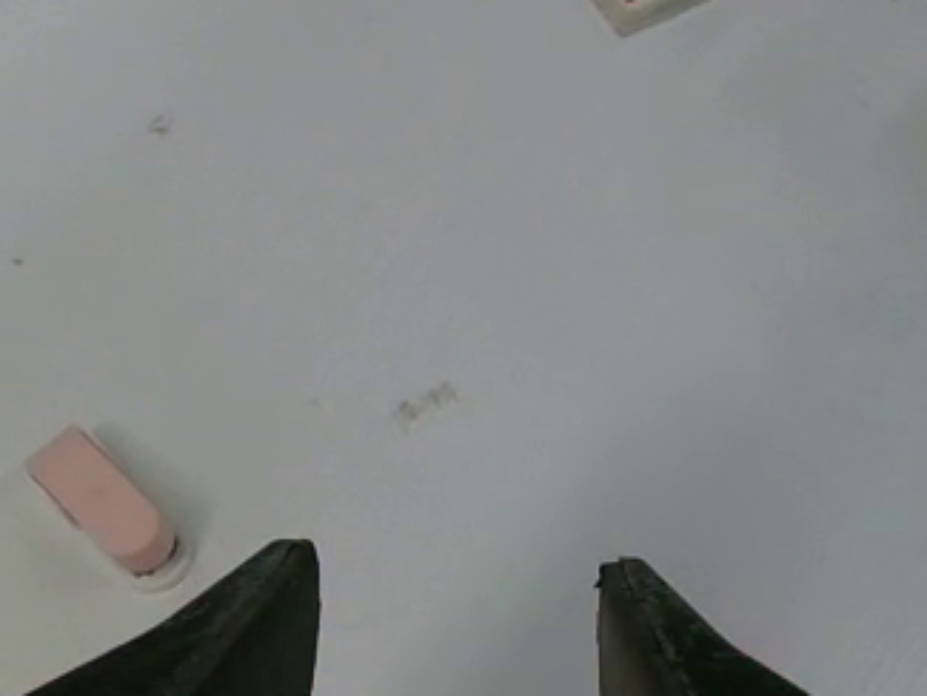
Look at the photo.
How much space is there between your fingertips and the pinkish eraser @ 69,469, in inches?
10.8 inches.
